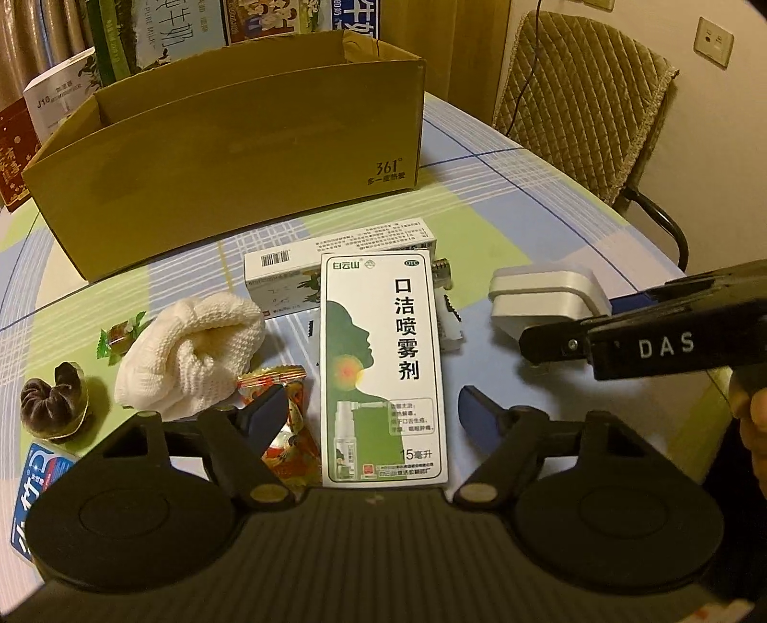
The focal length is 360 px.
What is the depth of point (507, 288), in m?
0.175
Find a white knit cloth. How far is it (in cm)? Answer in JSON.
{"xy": [185, 362], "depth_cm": 16.1}
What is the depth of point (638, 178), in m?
0.622
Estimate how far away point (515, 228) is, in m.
0.299
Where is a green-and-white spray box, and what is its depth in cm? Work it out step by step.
Position in the image: (379, 338)
Edges: (320, 371), (440, 367)
Size in the image = √((440 − 320)² + (371 − 367)²) = 120 px
True size ≈ 5.4 cm
Distance from the camera = focal length × true size / size in the image = 360 × 5.4 / 120 = 16.2 cm
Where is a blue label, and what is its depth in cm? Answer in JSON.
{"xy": [358, 16], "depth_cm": 48.4}
